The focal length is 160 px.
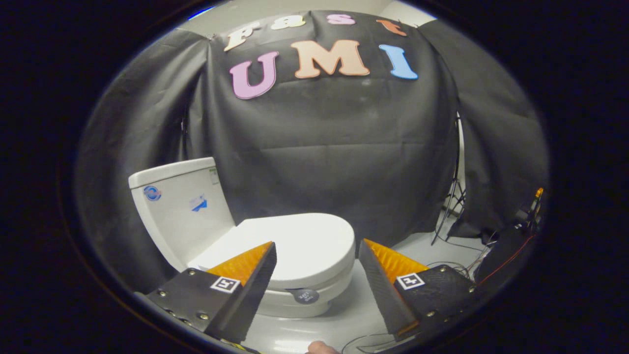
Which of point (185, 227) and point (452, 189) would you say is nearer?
point (185, 227)

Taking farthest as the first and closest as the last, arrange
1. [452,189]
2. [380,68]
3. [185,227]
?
[452,189] > [380,68] > [185,227]

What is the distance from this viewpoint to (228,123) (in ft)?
2.12

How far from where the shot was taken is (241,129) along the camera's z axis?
65.6cm

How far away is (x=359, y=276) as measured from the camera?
1.876ft

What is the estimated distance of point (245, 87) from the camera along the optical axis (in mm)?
592

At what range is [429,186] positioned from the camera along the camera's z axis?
73.2 centimetres

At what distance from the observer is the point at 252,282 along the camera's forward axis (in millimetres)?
74

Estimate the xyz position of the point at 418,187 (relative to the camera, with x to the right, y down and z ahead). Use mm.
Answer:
(505, 24, 713)

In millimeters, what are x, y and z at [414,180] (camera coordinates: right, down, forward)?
(459, -18, 693)

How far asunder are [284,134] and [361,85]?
0.44 meters

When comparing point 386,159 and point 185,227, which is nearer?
point 185,227

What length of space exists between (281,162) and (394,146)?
0.51m

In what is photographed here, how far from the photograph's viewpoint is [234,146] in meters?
0.69

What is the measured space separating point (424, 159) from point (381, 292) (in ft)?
2.57

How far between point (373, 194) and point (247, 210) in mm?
637

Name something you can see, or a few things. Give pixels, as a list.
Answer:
- toilet lid [295,246]

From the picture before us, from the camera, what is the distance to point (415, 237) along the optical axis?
2.717 ft
